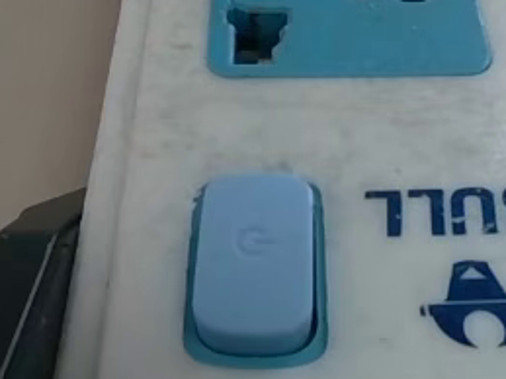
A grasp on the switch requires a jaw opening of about 0.4 in.
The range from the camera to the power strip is 2.7 in.
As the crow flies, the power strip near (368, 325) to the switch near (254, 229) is 0.5 in.
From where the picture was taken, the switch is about 2.8 in away.
